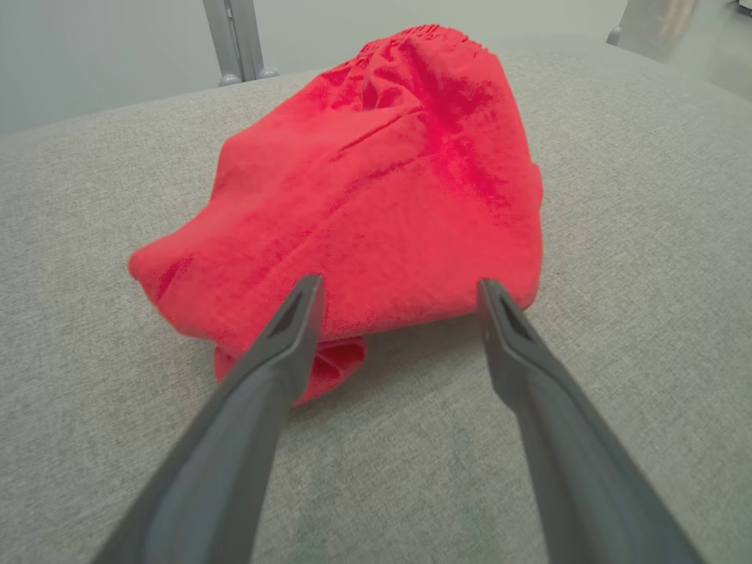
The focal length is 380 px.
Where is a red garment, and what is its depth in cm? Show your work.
Position in the image: (376, 193)
Endpoints: (152, 301), (526, 141)
Size in pixels = sqrt((526 - 152)^2 + (301 - 141)^2) = 407 px
Real size: about 16.6 cm
Depth = focal length * real size / size in pixels = 380 * 16.6 / 407 = 15.5 cm
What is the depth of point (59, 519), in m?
0.119
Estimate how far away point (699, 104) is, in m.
0.385
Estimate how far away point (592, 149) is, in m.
0.292
